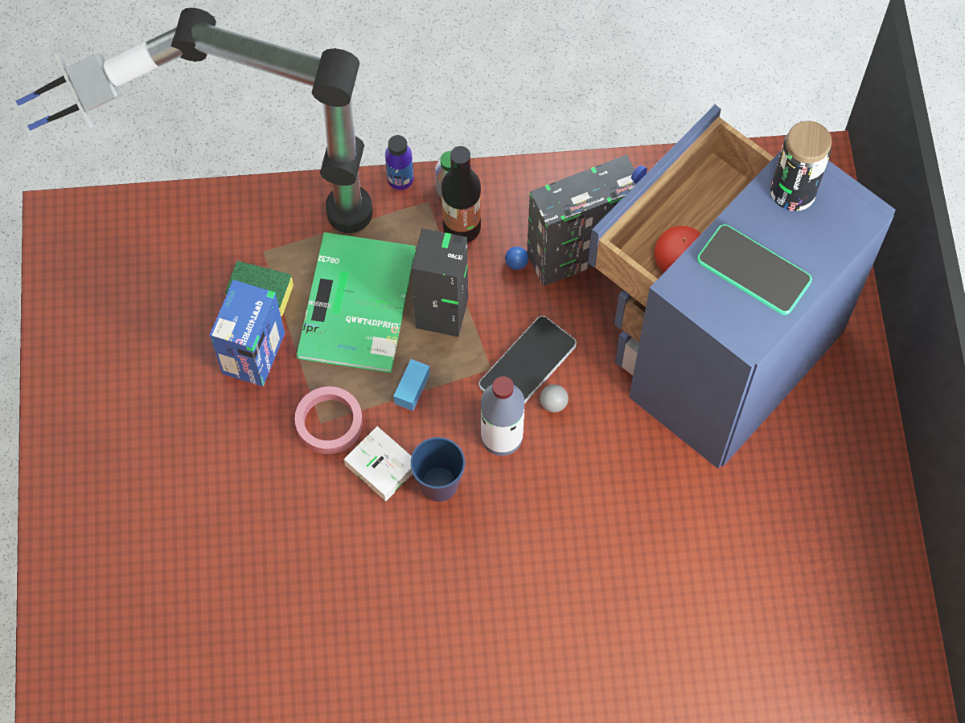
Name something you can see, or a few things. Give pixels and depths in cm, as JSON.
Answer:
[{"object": "ball", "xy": [554, 398], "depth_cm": 283.7}, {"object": "block", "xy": [412, 385], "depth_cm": 285.6}]

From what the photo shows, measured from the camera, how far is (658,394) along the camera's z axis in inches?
109.75

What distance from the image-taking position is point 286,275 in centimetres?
292.2

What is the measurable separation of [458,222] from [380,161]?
1.214 metres

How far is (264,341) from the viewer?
2812 mm

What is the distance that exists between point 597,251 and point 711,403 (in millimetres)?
272

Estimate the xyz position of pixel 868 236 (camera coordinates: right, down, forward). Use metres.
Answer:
(0.524, -0.170, 2.556)

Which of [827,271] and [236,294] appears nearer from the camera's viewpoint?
[827,271]

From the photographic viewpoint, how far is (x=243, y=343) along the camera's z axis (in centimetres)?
275.5

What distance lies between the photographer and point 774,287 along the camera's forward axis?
2.517 meters

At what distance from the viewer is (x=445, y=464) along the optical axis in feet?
9.254

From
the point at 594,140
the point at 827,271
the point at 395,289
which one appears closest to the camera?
the point at 827,271

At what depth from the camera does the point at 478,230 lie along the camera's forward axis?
2.979 metres

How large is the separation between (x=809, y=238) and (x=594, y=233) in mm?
292

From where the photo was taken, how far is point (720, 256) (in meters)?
2.535

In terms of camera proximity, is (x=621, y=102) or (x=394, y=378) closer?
(x=394, y=378)

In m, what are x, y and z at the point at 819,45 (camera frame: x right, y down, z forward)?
(0.757, -0.710, 4.219)

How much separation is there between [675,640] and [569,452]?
327 millimetres
